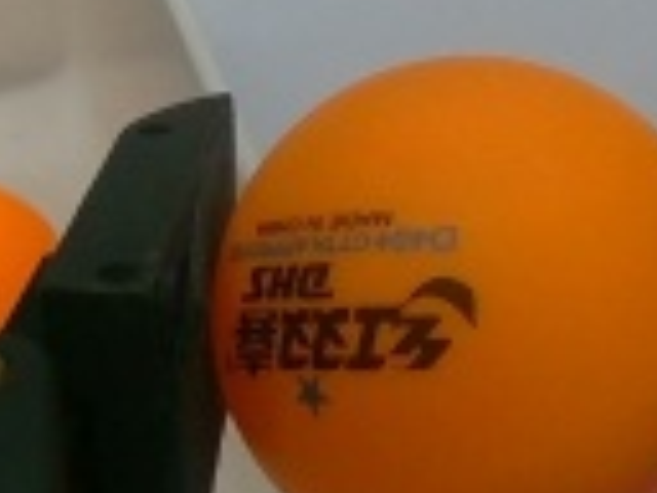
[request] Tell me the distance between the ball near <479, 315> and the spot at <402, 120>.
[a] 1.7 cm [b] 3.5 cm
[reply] [a]
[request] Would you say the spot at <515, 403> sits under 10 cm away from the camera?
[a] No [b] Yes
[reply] [b]
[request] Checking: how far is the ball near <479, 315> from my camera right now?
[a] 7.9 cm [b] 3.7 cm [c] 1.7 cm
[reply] [a]
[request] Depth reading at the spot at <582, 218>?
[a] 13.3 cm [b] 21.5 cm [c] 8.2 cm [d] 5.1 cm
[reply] [c]
